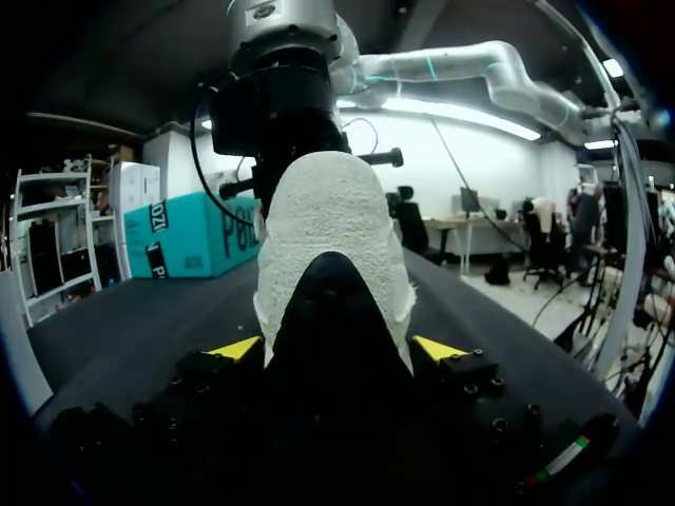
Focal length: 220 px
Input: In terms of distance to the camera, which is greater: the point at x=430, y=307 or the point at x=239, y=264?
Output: The point at x=239, y=264.
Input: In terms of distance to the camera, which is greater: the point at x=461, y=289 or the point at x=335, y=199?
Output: The point at x=461, y=289.
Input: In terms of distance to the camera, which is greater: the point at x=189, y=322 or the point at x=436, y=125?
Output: The point at x=436, y=125.
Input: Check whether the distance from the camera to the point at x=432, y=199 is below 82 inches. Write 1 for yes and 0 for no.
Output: 0
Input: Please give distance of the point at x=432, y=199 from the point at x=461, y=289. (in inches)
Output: 131.3 inches.
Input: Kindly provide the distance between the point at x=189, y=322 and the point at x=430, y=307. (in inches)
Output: 9.9 inches.
